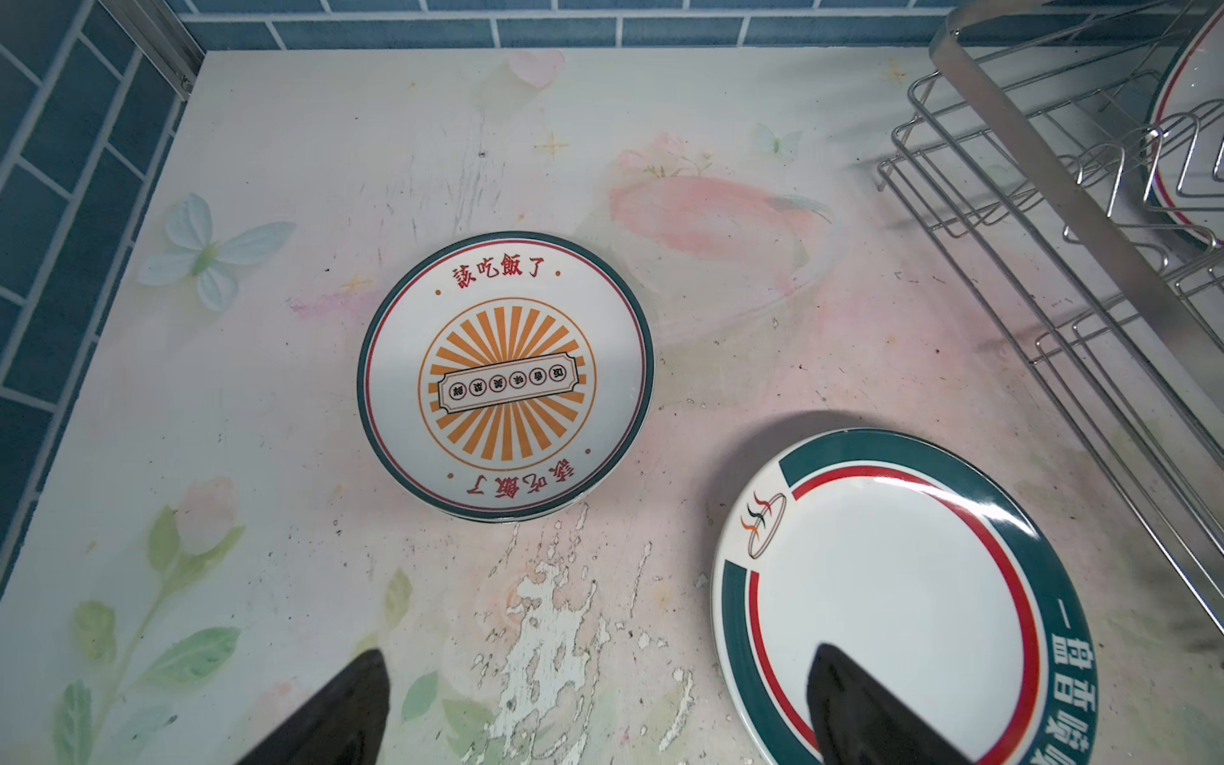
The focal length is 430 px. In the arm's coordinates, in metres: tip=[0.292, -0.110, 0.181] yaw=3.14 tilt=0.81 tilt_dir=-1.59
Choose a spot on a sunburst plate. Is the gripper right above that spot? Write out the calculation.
Sunburst plate: at (507, 375)
Spot straight below the gripper: (583, 614)
Error right in the picture ~ -0.049 m
Error up in the picture ~ 0.134 m
Picture right, in the arm's axes = (cos(yaw), sin(yaw)) = (cos(3.14), sin(3.14)) = (-1.000, 0.002)
Picture up, in the arm's axes = (-sin(yaw), cos(yaw)) = (-0.002, -1.000)
Move = error right * picture right + error up * picture up = -0.049 * (-1.000, 0.002) + 0.134 * (-0.002, -1.000) = (0.049, -0.134) m
Goal = tip + move = (0.292, -0.110) + (0.049, -0.134) = (0.341, -0.244) m
Distance to move = sqrt(0.049**2 + (-0.134)**2) = 0.143 m
Lined up (within 0.02 m)? 0.143 >= 0.02, so no
